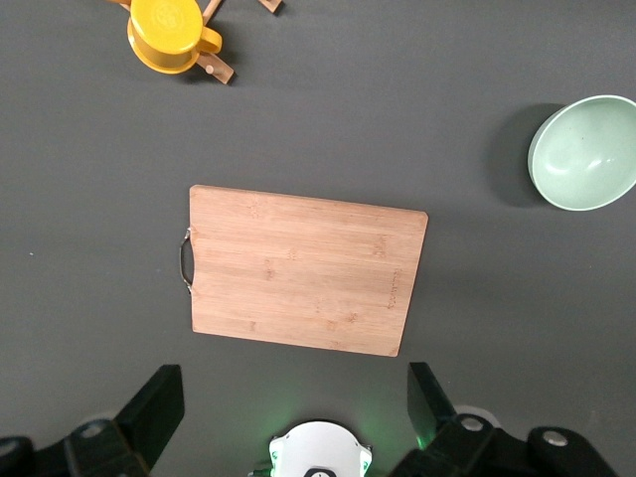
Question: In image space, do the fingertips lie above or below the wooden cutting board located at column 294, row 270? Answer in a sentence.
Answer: In the shot, the fingertips are below the wooden cutting board located at column 294, row 270.

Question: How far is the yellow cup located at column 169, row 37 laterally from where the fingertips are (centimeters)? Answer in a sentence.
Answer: To be in line with the yellow cup located at column 169, row 37, the fingertips should slide 14.0 cm left.

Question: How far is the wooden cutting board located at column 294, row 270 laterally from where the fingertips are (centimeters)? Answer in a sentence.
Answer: To be in line with the wooden cutting board located at column 294, row 270, the fingertips should slide 2.9 cm left.

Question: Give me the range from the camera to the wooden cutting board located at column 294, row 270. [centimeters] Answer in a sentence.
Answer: The wooden cutting board located at column 294, row 270 sits 56.5 cm from the camera.

